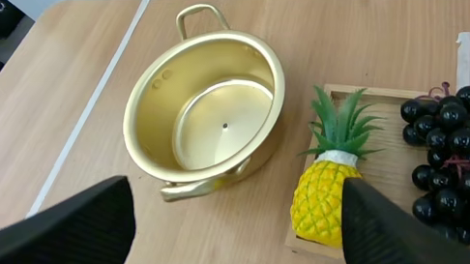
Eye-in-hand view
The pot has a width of 15.8 centimeters.
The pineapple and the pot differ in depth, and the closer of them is the pineapple.
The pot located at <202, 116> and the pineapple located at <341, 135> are 18.3 centimeters apart.
